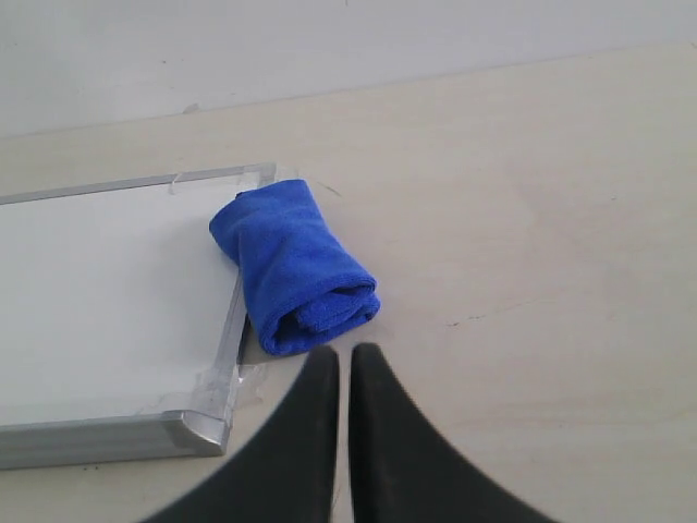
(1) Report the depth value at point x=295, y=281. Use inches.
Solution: 12.8 inches.
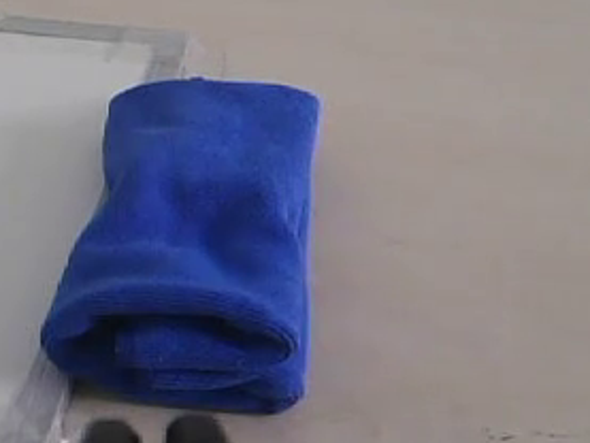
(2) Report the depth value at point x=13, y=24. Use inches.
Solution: 20.7 inches.
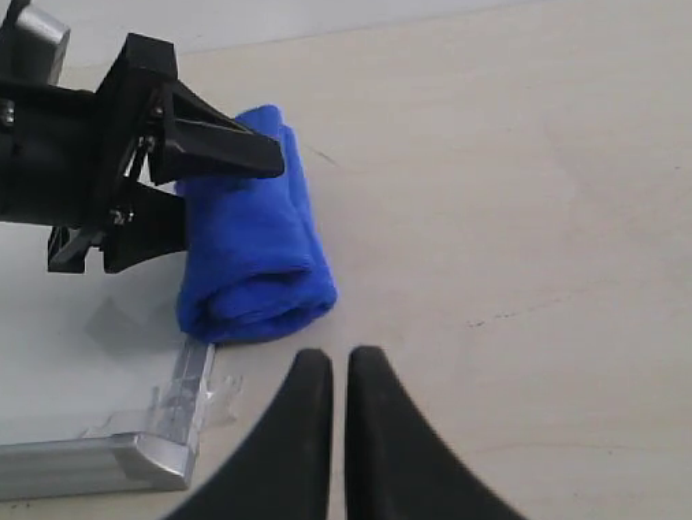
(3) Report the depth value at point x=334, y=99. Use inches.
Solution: 21.3 inches.
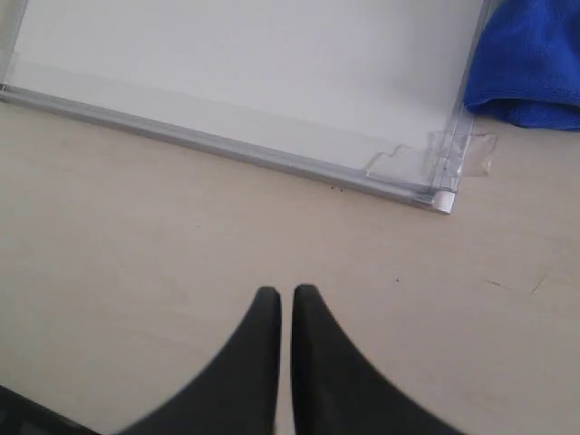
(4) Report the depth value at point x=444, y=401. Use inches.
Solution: 11.6 inches.
